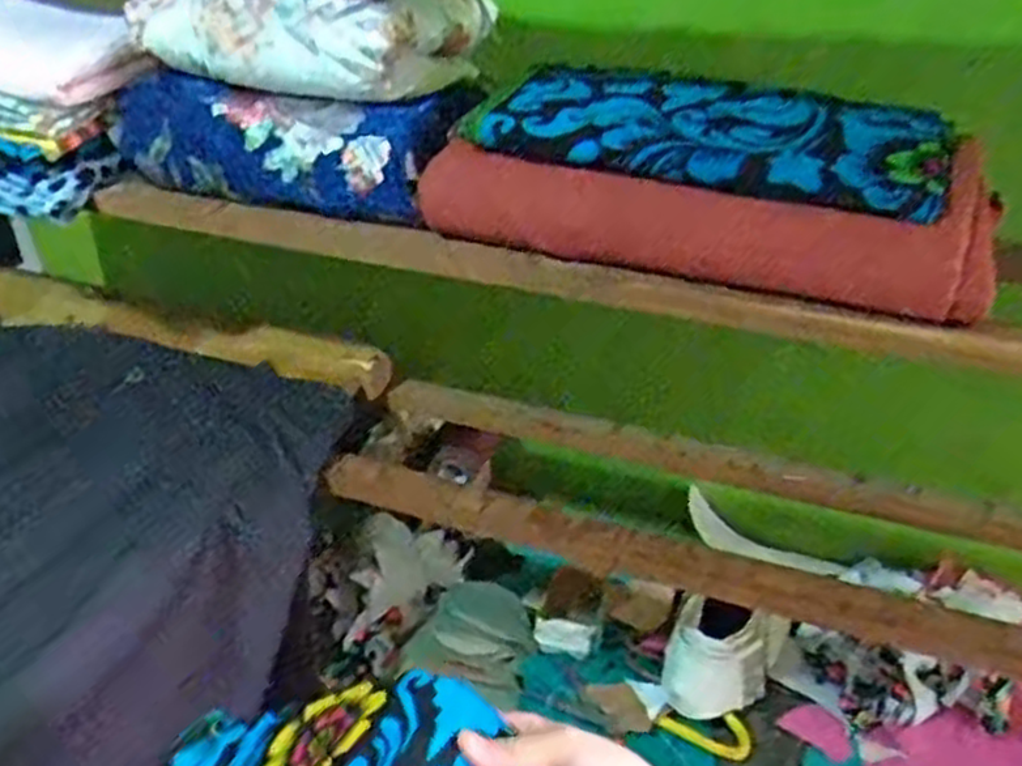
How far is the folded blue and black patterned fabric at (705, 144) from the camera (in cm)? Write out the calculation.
Endpoints: (468, 114), (949, 188)
Real size ≈ 36.3 cm
Apparent size = √((949 - 468)² + (188 - 114)²) = 487 px
Focal length ≈ 910 px
Depth = focal length × real size / apparent size = 910 × 36.3 / 487 = 67.8 cm
